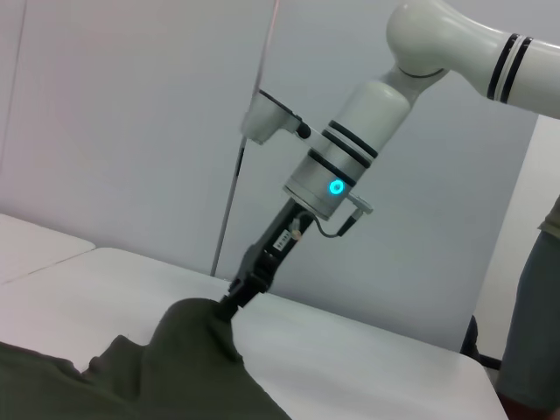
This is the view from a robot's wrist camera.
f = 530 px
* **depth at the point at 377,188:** 0.76 meters
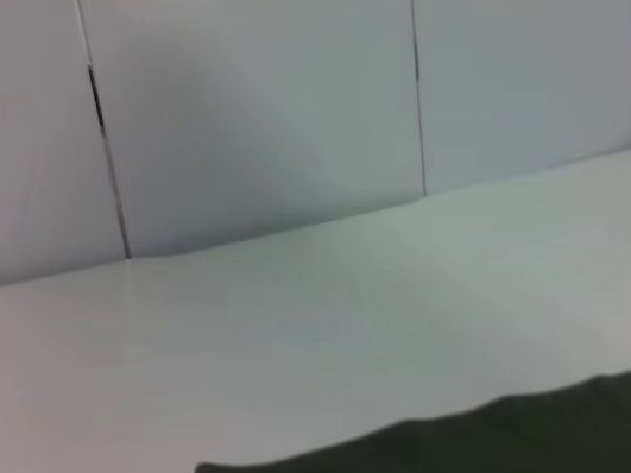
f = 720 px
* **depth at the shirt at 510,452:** 0.42 meters
